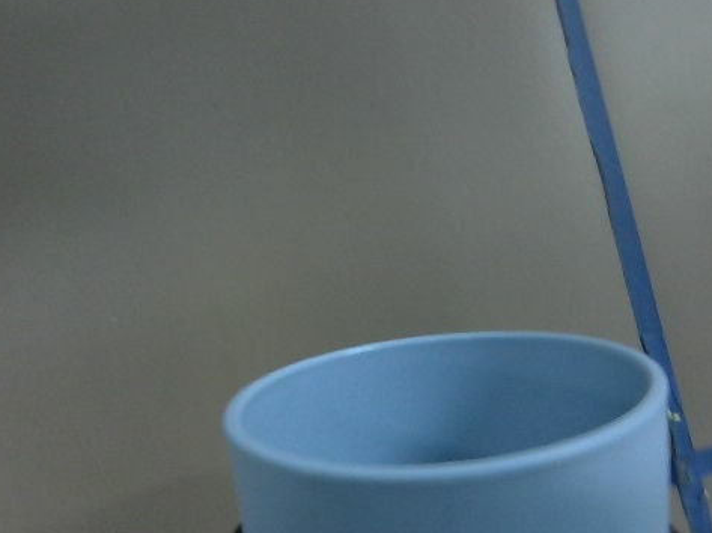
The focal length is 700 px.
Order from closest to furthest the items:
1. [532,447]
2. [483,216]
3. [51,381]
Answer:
[532,447], [51,381], [483,216]

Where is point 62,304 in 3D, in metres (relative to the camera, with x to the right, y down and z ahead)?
(-0.091, 0.012, 0.223)

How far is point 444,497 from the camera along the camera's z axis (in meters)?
0.104

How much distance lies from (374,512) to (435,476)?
0.43 inches

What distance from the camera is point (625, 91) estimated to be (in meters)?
0.260

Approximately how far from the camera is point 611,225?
0.255 m

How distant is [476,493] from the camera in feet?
0.356

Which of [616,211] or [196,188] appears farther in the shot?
[616,211]

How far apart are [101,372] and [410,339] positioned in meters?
0.098

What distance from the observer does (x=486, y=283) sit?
24.5cm

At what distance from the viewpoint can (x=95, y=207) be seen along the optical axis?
227mm

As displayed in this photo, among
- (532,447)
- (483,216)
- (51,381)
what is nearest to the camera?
(532,447)

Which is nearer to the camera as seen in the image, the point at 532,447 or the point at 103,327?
the point at 532,447

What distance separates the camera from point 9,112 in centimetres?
22.5

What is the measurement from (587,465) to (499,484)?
37 mm

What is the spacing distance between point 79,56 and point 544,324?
17.9 cm

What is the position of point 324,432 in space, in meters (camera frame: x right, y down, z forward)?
(-0.007, 0.039, 0.164)

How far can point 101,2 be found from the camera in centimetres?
23.3

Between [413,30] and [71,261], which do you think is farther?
[413,30]

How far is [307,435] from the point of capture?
0.161 m

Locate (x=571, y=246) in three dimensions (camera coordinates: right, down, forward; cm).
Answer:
(7.9, -0.7, 25.2)

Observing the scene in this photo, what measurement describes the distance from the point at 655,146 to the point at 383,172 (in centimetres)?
10.6

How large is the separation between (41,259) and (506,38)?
0.574 feet
